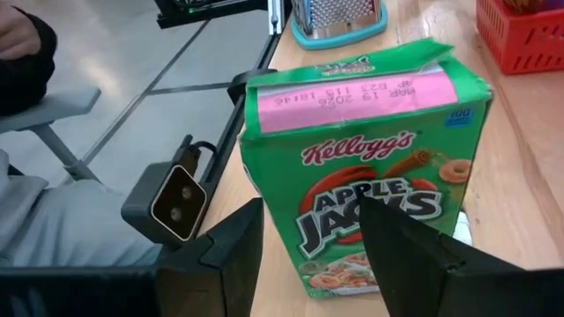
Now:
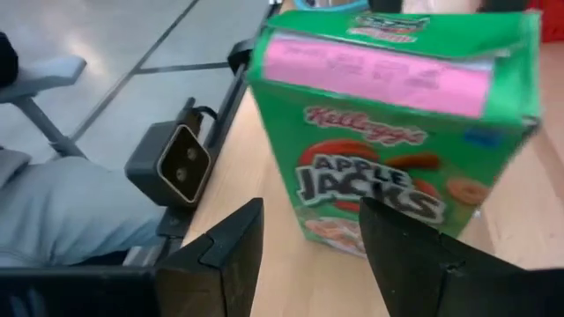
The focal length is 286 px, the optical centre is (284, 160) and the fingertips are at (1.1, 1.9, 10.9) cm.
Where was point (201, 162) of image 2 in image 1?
[196, 199]
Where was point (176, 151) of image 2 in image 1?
[170, 193]
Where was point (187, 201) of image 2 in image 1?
[181, 239]
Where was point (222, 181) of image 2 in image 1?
[217, 217]
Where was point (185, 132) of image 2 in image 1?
[180, 172]
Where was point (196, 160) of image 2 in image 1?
[191, 198]
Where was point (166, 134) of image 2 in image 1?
[161, 175]
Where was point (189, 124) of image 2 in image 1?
[184, 164]
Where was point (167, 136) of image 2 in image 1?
[162, 178]
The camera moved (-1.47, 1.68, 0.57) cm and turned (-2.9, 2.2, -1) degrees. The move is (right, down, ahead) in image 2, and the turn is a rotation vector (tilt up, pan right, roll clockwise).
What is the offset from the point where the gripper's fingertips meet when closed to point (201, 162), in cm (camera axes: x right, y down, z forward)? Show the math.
Match in image 1: (196, 199)
Lens distortion: small
Without the rotation = (196, 199) rotated by (2.9, -2.2, 1) degrees = (184, 183)
Disparity in y = 183 - 162 = 21 px
Pixels from centre = 183 - 160 = 23 px
Depth = (focal length * move down - pixels from centre * move ahead) / disparity = (286 * 1.68 - 23 * 0.57) / 21 = (480.48 - 13.11) / 21 = 467.37 / 21 = 22.3 cm
Right of the camera = (x - centre x) * depth / focal length = (201 - 284) * 22.3 / 286 = -6.5 cm
Down from the camera = (y - centre y) * depth / focal length = (162 - 160) * 22.3 / 286 = 0.2 cm
Offset = (right, down, depth) - fingertips = (-6.5, 0.2, 22.3) - (1.1, 1.9, 10.9) = (-7.6, -1.7, 11.4) cm
If I closed now, would that point be between the fingertips? no
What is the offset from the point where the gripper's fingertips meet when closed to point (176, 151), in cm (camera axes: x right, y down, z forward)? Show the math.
Match in image 1: (170, 193)
Lens distortion: small
Without the rotation = (170, 193) rotated by (2.9, -2.2, 1) degrees = (157, 177)
Disparity in y = 177 - 151 = 26 px
Pixels from centre = 177 - 160 = 17 px
Depth = (focal length * move down - pixels from centre * move ahead) / disparity = (286 * 1.68 - 17 * 0.57) / 26 = (480.48 - 9.69) / 26 = 470.79 / 26 = 18.1 cm
Right of the camera = (x - centre x) * depth / focal length = (176 - 284) * 18.1 / 286 = -6.8 cm
Down from the camera = (y - centre y) * depth / focal length = (151 - 160) * 18.1 / 286 = -0.6 cm
Offset = (right, down, depth) - fingertips = (-6.8, -0.6, 18.1) - (1.1, 1.9, 10.9) = (-7.9, -2.5, 7.2) cm
If I closed now, would that point be between the fingertips? no
